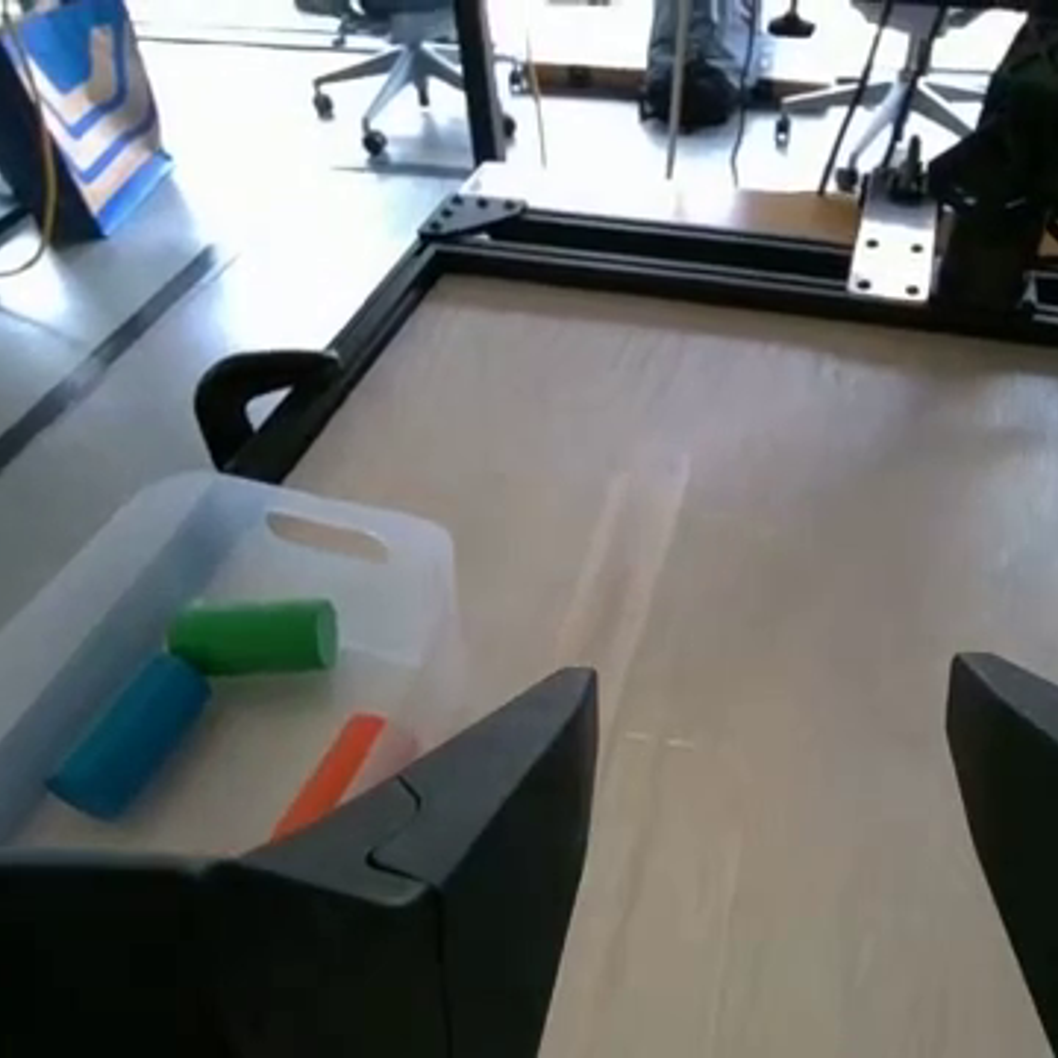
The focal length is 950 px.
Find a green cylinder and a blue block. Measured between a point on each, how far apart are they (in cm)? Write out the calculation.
Green cylinder: pixel (230, 636), depth ~ 38.5 cm
Blue block: pixel (139, 730), depth ~ 36.1 cm
Difference in the image plane ~ 4.2 cm
Depth difference = 38.5 - 36.1 = 2.4 cm
Distance = sqrt(difference in the image plane**2 + depth difference**2) = sqrt(4.2**2 + 2.4**2) = 4.8 cm
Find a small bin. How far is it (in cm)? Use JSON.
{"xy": [218, 539], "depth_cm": 39.5}
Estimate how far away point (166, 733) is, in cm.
37.1
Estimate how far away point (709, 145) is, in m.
2.822
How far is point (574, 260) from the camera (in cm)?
63.7
